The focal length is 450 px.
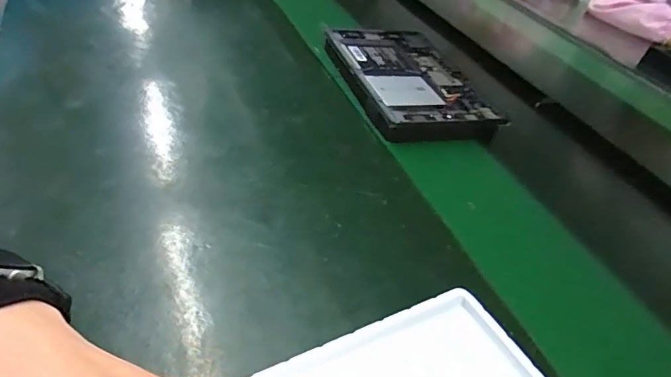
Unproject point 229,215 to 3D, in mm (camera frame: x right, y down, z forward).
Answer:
(-89, 23, 377)

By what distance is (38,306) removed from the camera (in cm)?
20.3

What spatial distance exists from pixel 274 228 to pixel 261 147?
0.121m

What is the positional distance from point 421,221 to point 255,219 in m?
0.147

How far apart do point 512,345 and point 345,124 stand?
307 mm

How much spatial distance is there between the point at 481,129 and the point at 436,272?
250 mm

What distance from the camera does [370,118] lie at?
1.830 ft

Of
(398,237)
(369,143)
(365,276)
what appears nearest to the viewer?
(365,276)

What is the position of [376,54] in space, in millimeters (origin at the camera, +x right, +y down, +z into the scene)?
(60, -196, 656)

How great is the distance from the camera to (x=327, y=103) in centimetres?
57.5

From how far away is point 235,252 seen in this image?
35.1 cm

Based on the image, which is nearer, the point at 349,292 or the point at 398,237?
the point at 349,292

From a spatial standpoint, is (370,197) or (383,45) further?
(383,45)

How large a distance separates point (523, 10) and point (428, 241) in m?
1.055

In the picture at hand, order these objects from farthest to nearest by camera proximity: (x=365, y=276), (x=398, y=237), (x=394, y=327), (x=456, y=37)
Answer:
(x=456, y=37) → (x=398, y=237) → (x=365, y=276) → (x=394, y=327)

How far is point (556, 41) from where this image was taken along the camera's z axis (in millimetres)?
1045

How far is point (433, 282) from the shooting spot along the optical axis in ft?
1.135

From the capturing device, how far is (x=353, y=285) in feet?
1.120

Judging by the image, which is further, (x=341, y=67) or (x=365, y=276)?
(x=341, y=67)

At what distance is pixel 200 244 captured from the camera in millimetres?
350

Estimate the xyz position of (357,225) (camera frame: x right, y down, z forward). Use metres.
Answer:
(0.019, 0.033, 0.392)

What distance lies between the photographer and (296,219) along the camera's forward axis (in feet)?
1.270

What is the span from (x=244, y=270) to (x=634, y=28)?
1338mm
